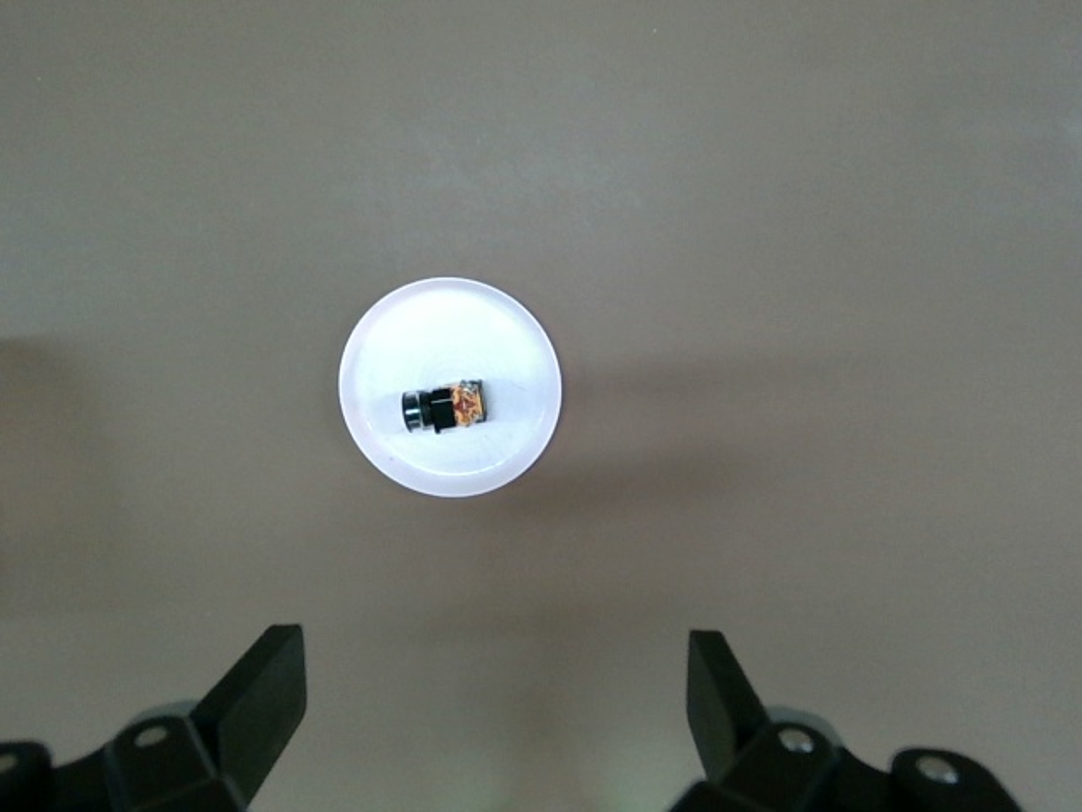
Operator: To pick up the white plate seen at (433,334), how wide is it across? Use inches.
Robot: 7.3 in or so.
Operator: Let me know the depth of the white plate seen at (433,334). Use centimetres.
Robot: It's roughly 54.4 cm from the lens.
